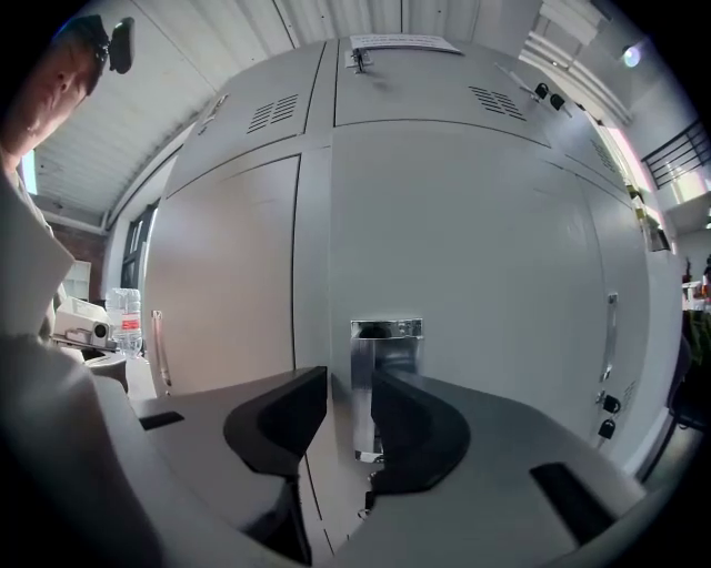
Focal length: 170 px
(1) Please tell me the depth of pixel 476,273 as seen from the camera. Report lengths in meters. A rough figure will do.
Solution: 0.10
(2) Measure how far pixel 354,156 and pixel 238,160 are from each other. Report lengths in meters. A rough figure will do.
Solution: 0.14
(3) depth from camera for pixel 392,179
Report lengths in meters. A rough figure will do.
Solution: 0.11
(4) What is the distance between the camera and pixel 482,257 in meters? A rough figure will do.
Solution: 0.10
(5) Need depth of pixel 431,180 from the camera. Report lengths in meters. A rough figure will do.
Solution: 0.11
